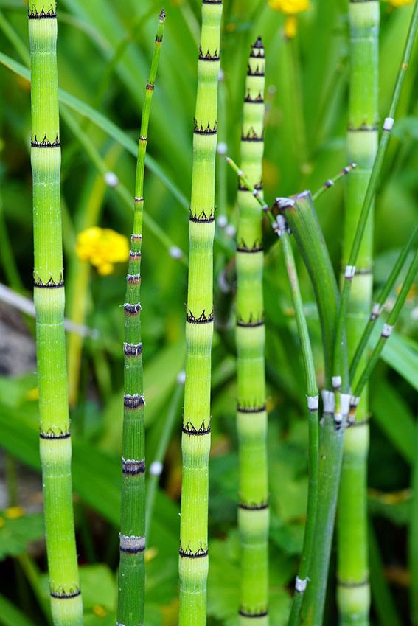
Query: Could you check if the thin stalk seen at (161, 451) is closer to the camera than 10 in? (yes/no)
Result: no
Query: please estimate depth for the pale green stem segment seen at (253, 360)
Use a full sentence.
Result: The range from the camera to the pale green stem segment seen at (253, 360) is 18.6 in.
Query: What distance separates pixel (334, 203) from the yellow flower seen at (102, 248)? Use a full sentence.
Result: The straight-line distance between pixel (334, 203) and the yellow flower seen at (102, 248) is 8.1 in.
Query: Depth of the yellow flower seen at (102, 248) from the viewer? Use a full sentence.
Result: The yellow flower seen at (102, 248) is at a depth of 23.5 in.
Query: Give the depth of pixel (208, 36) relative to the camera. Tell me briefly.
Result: The distance between the lens and pixel (208, 36) is 16.1 in.
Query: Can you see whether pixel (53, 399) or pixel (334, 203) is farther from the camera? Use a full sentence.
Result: Measured from the camera, the farther of pixel (53, 399) and pixel (334, 203) is pixel (334, 203).
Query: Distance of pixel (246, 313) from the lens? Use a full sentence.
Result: In this image, the depth of pixel (246, 313) is roughly 18.5 in.
